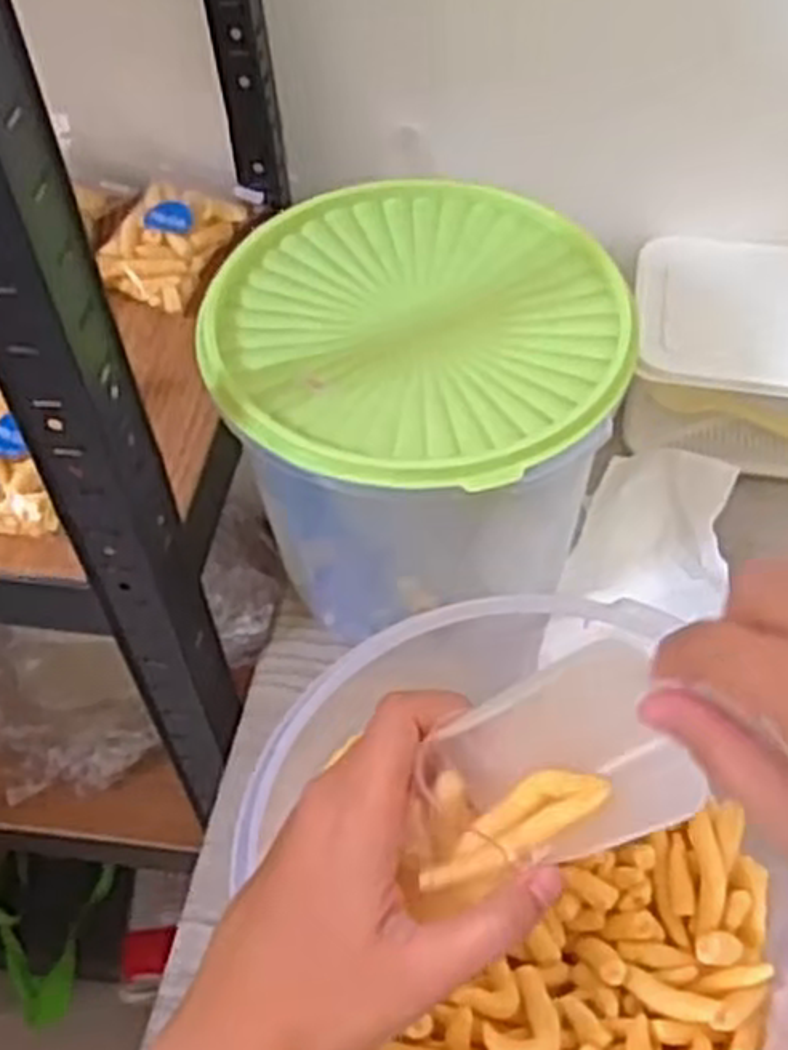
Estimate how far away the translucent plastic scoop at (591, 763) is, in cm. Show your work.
Edges: (406, 894), (704, 774)
True size ≈ 9.7 cm
Apparent size = √((704 − 406)² + (894 − 774)²) = 321 px
Focal length ≈ 1150 px
Depth = focal length × true size ÷ apparent size = 1150 × 9.7 ÷ 321 = 34.8 cm
